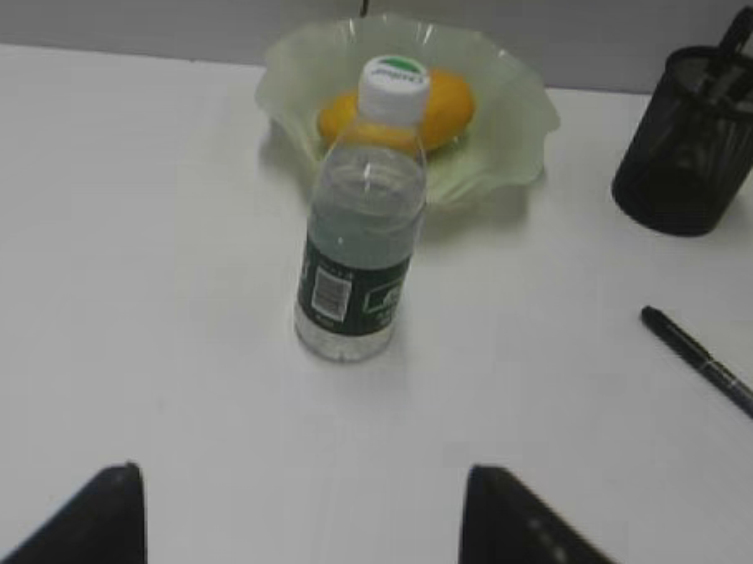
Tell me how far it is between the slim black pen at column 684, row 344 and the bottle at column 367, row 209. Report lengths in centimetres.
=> Roughly 22.9 centimetres
